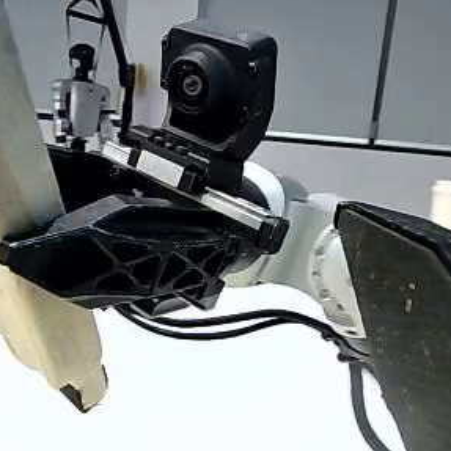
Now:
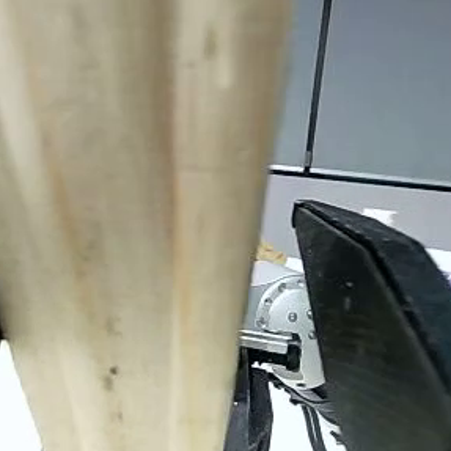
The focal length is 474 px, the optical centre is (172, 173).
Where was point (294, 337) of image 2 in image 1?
hidden
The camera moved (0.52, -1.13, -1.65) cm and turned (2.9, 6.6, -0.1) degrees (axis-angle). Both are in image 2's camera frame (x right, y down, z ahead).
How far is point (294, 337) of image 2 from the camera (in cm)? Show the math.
In image 1: hidden, so can't triangulate
Depth ~ 24.0 cm
